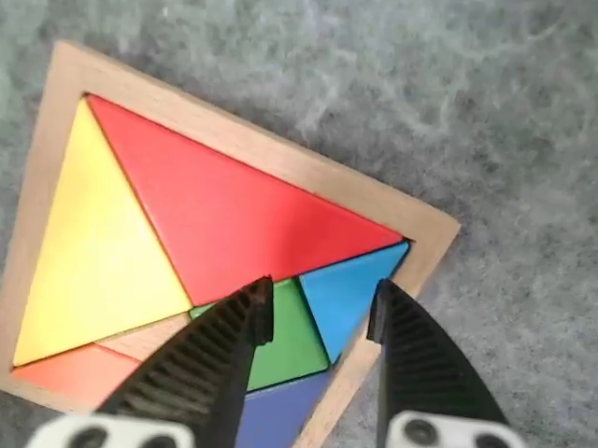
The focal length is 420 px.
> What is the distance between the camera and the spot at 549,227 in inches? No need to be exact. Digits only.
5
> Depth estimate for the yellow triangle seen at 94,262, please. (in inches) No need to be exact. Digits only.
5
> Guess how far the blue triangle seen at 341,294 is from the lens. (in inches) No need to be exact. Digits only.
5
> Estimate how far from the lens the spot at 374,334 is. (in inches) No need to be exact. Digits only.
4
> From the camera, how far is the red triangle seen at 234,225 in inches? No need to be exact. Digits only.
5
> Would you say the spot at 163,144 lies more than 9.7 inches from where the camera is? Return a boolean.
false
> i need the depth for the spot at 326,20
(in inches) No need to be exact. Digits only.
5
